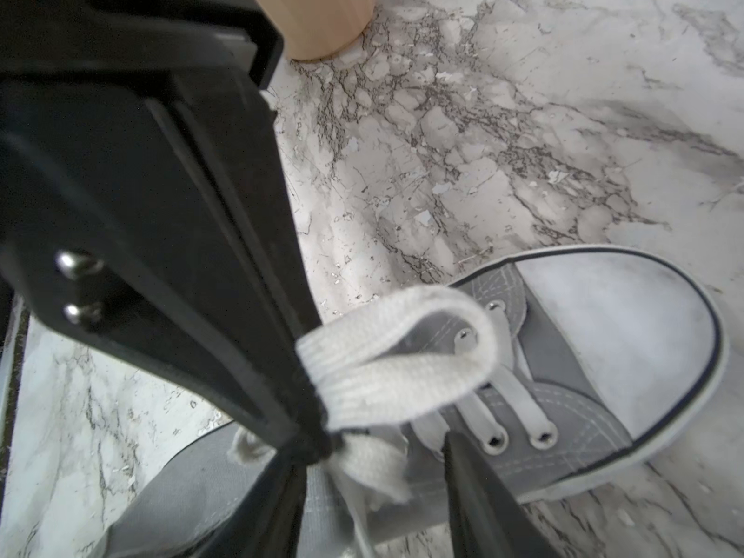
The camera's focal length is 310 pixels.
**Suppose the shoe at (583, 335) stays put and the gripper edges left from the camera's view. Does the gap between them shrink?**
no

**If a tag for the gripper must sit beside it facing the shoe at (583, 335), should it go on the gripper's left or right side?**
right

